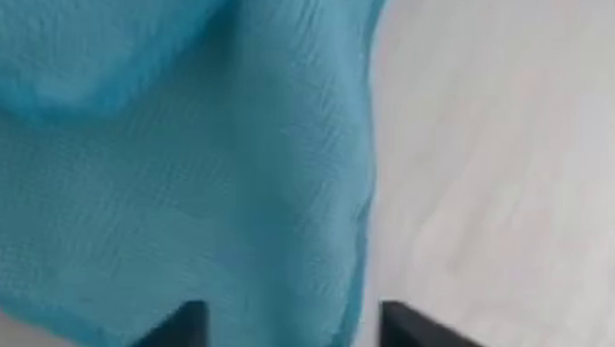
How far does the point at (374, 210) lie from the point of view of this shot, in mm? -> 199
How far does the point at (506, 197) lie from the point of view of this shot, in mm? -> 228
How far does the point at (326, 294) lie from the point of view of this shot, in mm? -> 172
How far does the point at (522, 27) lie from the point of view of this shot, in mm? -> 229
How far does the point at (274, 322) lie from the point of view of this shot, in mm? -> 172
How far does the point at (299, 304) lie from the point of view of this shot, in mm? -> 171
